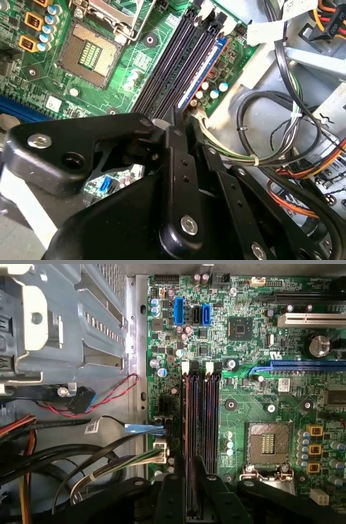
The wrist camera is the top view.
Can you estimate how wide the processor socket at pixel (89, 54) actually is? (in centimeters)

4.3 cm

